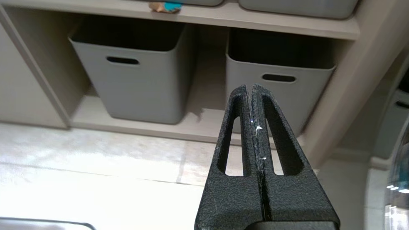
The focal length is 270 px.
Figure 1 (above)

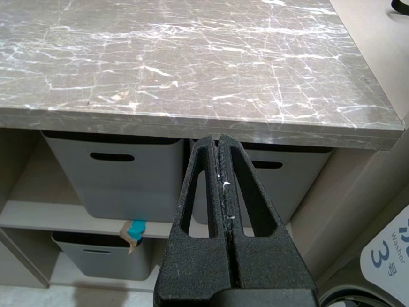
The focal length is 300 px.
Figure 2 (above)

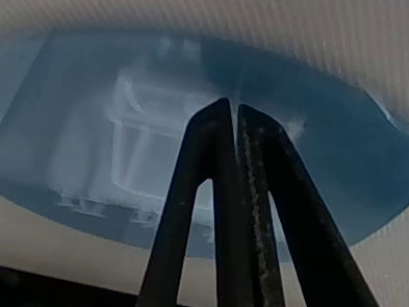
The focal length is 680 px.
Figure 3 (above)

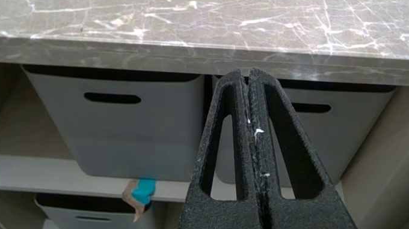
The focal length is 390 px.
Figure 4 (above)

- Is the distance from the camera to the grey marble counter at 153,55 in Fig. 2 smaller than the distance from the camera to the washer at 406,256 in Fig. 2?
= No.
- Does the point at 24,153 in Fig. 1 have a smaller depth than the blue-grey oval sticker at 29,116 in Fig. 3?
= No.
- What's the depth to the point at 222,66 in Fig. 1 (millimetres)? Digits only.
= 1029
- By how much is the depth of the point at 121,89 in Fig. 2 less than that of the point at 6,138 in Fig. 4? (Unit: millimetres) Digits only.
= 421
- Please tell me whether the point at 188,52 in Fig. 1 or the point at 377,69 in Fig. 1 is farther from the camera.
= point at 188,52 in Fig. 1
